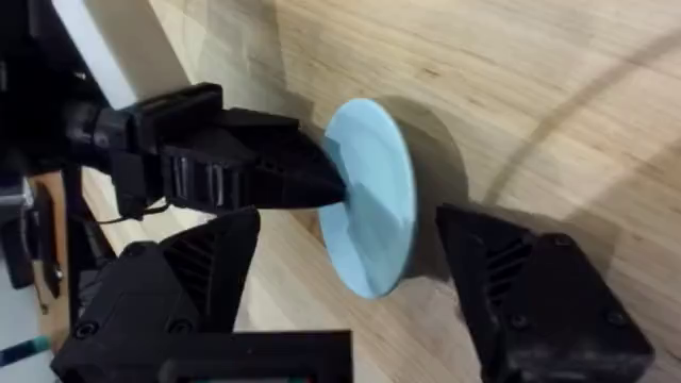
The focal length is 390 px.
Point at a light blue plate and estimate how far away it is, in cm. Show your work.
Location: (369, 222)
Opposite edges: (368, 100), (368, 297)
Apparent size = 297 - 100 = 197 px
Real size ≈ 11.0 cm
Distance = focal length × real size / apparent size = 390 × 11.0 / 197 = 21.8 cm
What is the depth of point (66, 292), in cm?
130.7
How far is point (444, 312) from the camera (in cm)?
22.6
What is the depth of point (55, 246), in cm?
125.1
